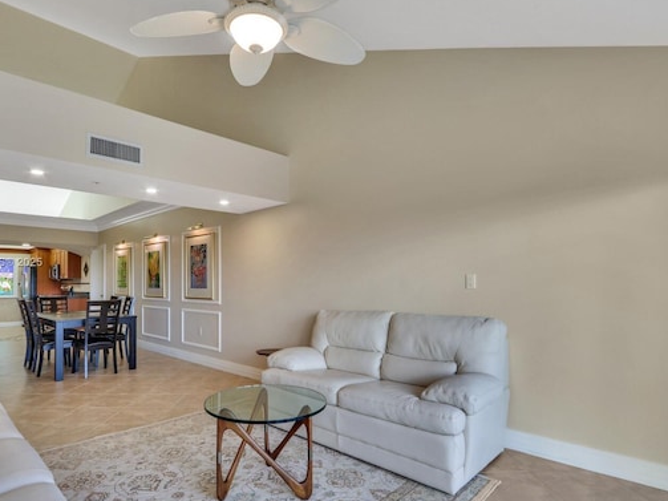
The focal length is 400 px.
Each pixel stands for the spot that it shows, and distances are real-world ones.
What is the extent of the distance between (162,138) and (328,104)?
1797 millimetres

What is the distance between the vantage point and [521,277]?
3192mm

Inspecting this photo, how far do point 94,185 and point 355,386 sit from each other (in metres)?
2.95

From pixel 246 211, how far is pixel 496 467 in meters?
3.86

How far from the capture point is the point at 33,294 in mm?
11171

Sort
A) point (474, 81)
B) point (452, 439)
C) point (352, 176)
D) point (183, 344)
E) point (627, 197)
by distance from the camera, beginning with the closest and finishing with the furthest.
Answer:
point (452, 439)
point (627, 197)
point (474, 81)
point (352, 176)
point (183, 344)

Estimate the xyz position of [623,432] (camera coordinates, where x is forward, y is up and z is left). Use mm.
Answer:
(2780, -1192, -1872)

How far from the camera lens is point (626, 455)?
2765 millimetres

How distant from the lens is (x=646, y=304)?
9.10 ft

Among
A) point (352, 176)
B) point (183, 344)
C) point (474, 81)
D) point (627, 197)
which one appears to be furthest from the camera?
point (183, 344)

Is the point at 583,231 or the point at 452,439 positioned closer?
the point at 452,439

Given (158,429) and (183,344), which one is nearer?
(158,429)

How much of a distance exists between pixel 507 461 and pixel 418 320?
3.78 feet

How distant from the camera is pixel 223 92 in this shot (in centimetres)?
485

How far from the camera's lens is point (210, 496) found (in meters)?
2.27

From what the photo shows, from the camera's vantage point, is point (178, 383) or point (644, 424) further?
point (178, 383)

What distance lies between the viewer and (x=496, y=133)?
11.0 feet

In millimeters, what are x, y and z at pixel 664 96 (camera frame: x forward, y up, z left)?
(2795, 970, -2075)

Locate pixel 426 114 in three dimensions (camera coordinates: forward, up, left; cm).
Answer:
(372, 120, -81)

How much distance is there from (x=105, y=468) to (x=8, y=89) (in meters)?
2.68

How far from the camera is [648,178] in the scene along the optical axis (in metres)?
2.80

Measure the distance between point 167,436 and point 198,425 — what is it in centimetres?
31

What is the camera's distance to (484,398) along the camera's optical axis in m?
2.63
